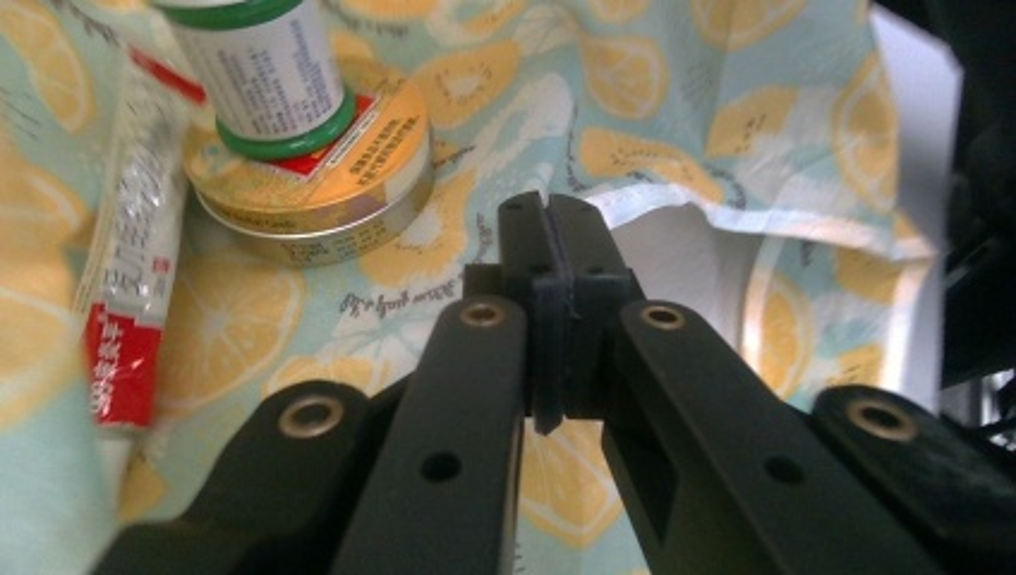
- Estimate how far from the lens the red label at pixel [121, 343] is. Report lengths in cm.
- 13.8 centimetres.
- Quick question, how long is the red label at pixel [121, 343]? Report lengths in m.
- 0.028 metres.
